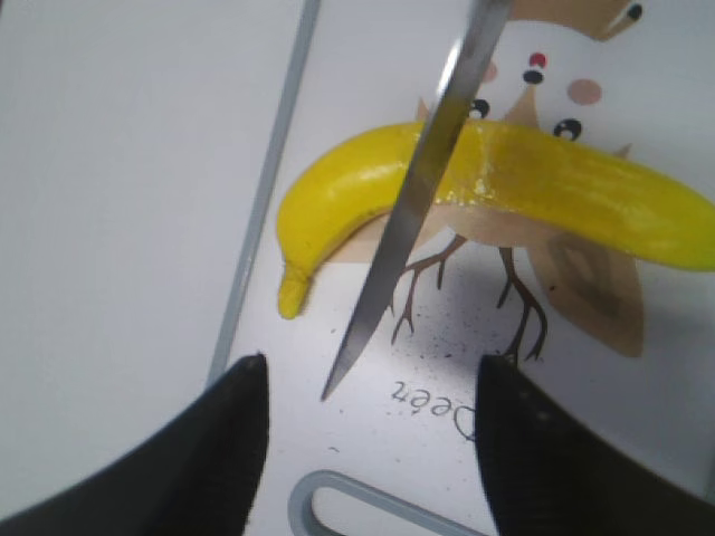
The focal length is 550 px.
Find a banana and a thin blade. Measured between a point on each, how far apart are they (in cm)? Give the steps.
Banana: at (512, 168), depth ≈ 20.3 cm
Thin blade: at (363, 324), depth ≈ 25.0 cm
Difference in the image plane ≈ 8.4 cm
Depth difference = 25.0 - 20.3 = 4.7 cm
Total distance = sqrt(difference in the image plane^2 + depth difference^2) = sqrt(8.4^2 + 4.7^2) = 9.6 cm
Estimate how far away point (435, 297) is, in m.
0.242
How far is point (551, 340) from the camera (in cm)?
23.1
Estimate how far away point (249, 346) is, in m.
0.264
